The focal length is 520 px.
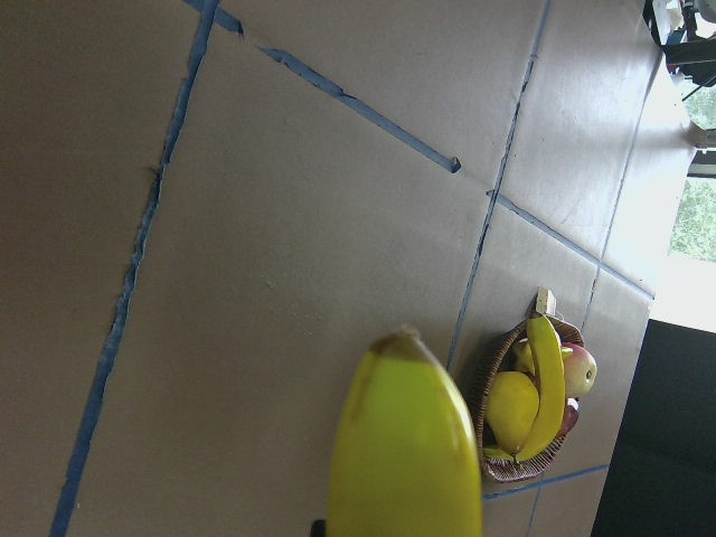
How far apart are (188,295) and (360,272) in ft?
0.55

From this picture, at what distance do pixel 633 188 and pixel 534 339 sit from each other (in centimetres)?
51.5

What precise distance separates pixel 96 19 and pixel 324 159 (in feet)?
0.61

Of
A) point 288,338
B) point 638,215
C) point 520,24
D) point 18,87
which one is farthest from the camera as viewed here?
point 638,215

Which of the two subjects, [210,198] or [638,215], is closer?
[210,198]

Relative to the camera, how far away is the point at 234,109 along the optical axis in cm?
35.6

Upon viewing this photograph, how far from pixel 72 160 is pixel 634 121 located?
912 millimetres

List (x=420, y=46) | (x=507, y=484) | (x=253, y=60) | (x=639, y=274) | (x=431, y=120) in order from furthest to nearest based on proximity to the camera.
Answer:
1. (x=639, y=274)
2. (x=507, y=484)
3. (x=431, y=120)
4. (x=420, y=46)
5. (x=253, y=60)

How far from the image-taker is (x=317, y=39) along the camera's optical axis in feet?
1.29

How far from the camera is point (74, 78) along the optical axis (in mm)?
284

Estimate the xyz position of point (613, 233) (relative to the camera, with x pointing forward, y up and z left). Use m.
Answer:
(0.930, 0.068, -0.456)

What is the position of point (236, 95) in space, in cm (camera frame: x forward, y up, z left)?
(35.5, 12.0, 8.3)

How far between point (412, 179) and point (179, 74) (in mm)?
245

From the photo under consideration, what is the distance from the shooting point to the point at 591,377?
0.73 meters

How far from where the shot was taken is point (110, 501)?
34.3 cm

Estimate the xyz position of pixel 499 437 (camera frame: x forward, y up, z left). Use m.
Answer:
(0.632, -0.202, -0.171)

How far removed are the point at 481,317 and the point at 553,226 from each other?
0.663 feet

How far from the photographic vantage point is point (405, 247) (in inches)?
20.31

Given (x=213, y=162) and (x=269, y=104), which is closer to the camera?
(x=213, y=162)

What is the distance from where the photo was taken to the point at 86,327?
1.025ft

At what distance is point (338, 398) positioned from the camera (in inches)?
19.16

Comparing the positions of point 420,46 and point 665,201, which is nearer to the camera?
point 420,46

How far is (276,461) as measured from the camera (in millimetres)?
445
